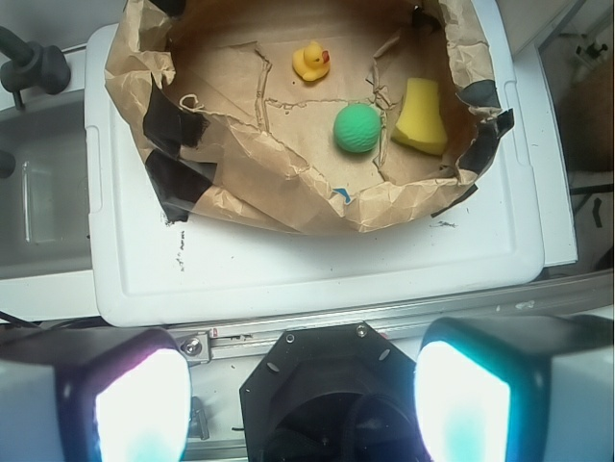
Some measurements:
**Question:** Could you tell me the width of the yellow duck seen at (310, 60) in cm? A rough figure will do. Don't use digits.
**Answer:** Three centimetres

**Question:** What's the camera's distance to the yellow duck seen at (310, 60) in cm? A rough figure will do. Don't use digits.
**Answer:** Twenty-seven centimetres

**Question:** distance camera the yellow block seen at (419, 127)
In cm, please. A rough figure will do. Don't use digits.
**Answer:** Twenty-six centimetres

